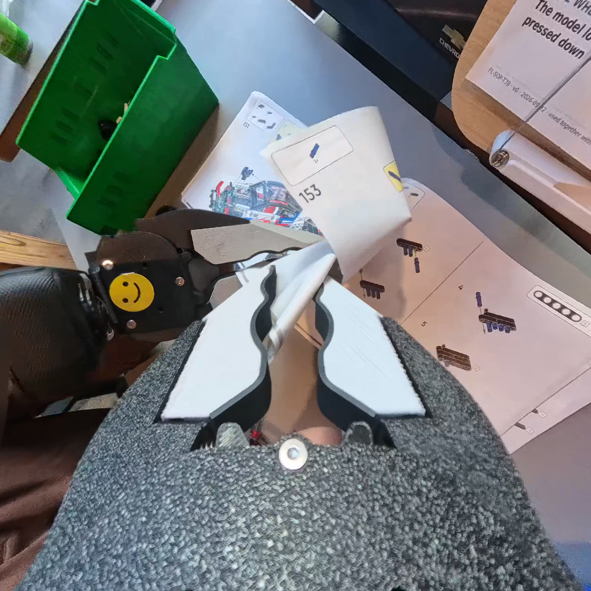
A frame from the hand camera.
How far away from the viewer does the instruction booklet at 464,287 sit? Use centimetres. 25.0 cm
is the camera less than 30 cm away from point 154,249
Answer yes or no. Yes
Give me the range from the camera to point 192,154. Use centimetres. 40.4 cm
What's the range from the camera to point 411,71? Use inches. 11.5 in
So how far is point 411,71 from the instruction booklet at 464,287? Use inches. 10.3 in
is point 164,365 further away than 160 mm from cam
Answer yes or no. No
